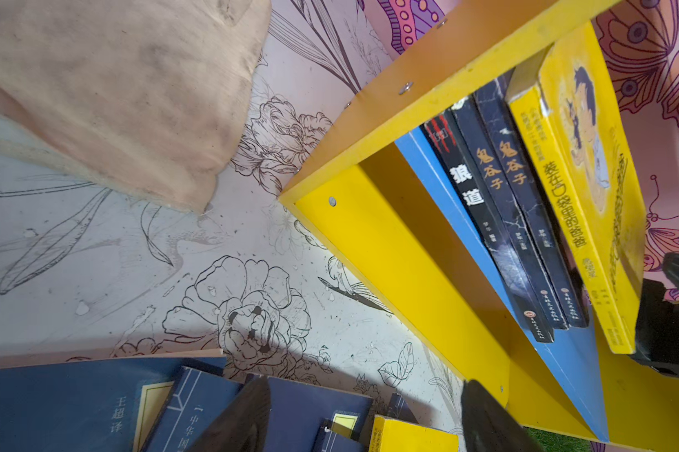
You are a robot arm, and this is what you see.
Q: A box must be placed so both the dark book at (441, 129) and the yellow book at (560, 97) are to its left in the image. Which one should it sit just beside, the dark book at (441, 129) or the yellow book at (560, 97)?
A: The yellow book.
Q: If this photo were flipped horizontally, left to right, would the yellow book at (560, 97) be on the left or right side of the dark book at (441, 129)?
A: Left.
